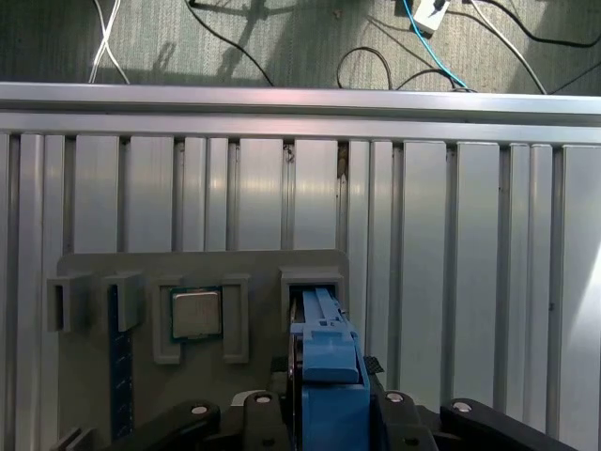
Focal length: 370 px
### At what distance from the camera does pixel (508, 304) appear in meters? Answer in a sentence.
The range from the camera to pixel (508, 304) is 0.275 meters.

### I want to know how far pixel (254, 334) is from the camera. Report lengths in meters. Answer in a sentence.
Measured from the camera, pixel (254, 334) is 0.260 meters away.

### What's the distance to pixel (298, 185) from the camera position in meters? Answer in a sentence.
Measured from the camera, pixel (298, 185) is 0.273 meters away.

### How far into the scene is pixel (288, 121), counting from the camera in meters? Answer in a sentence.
Pixel (288, 121) sits 0.273 meters from the camera.

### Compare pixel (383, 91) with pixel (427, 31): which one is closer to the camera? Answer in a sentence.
Between pixel (383, 91) and pixel (427, 31), the one more in the foreground is pixel (383, 91).

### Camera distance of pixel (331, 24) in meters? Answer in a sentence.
Pixel (331, 24) sits 1.115 meters from the camera.

